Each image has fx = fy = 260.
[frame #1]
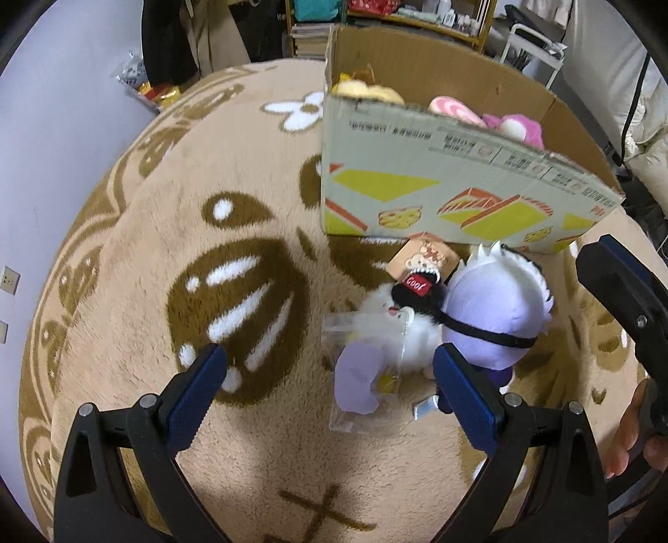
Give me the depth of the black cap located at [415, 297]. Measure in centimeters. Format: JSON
{"estimate_cm": 14}

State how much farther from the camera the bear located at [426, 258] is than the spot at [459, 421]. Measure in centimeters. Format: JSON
{"estimate_cm": 11}

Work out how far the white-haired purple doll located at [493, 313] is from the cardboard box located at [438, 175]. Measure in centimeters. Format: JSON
{"estimate_cm": 8}

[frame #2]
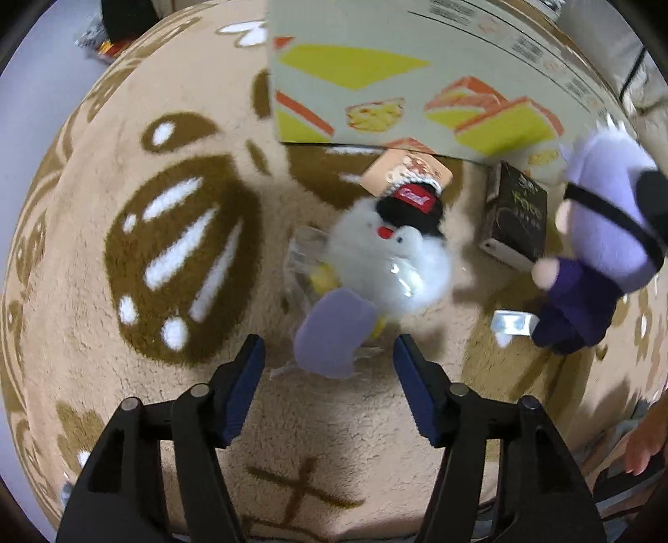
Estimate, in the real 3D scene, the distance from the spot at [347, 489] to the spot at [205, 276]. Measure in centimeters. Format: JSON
{"estimate_cm": 15}

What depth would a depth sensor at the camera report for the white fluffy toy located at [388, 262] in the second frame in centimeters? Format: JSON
{"estimate_cm": 10}

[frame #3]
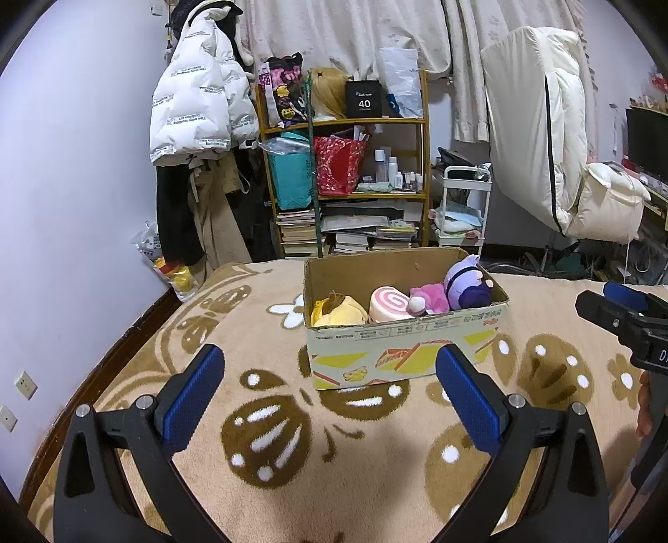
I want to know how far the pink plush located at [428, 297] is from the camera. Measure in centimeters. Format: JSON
{"estimate_cm": 32}

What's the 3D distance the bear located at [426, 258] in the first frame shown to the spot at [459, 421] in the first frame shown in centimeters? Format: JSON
{"estimate_cm": 13}

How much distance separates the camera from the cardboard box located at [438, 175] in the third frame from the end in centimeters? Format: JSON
{"estimate_cm": 12}

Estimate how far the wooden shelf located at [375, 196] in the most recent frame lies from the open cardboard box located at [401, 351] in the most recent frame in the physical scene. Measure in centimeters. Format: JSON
{"estimate_cm": 88}

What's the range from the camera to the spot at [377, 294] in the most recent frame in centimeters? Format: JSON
{"estimate_cm": 37}

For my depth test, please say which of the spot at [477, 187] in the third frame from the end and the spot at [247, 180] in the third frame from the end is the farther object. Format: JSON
{"estimate": "spot at [247, 180] in the third frame from the end"}

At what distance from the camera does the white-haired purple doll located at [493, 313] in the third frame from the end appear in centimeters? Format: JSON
{"estimate_cm": 11}

